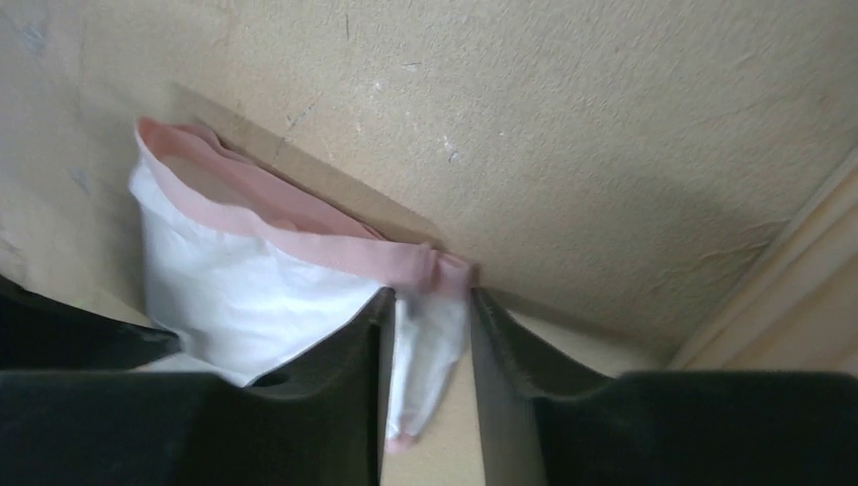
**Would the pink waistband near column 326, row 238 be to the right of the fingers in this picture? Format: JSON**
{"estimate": false}

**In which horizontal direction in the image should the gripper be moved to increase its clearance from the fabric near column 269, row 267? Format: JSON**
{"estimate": "right"}

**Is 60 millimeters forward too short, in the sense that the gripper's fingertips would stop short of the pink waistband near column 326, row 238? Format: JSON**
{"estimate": false}

